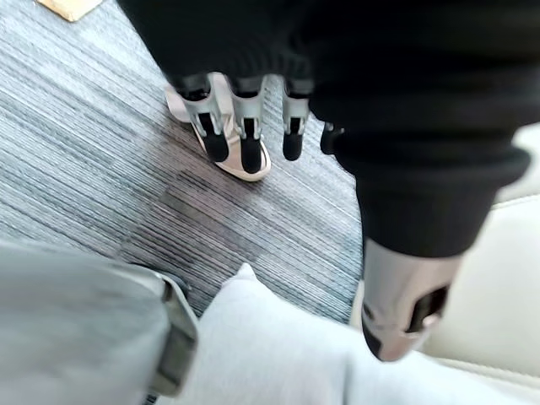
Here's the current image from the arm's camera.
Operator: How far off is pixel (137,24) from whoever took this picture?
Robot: 64 millimetres.
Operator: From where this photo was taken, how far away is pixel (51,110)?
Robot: 455 millimetres.
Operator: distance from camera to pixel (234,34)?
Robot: 62 millimetres.
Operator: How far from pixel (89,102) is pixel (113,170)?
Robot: 139 millimetres.
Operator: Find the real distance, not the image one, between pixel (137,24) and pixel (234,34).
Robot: 26 millimetres.
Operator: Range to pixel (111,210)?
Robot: 447 millimetres.
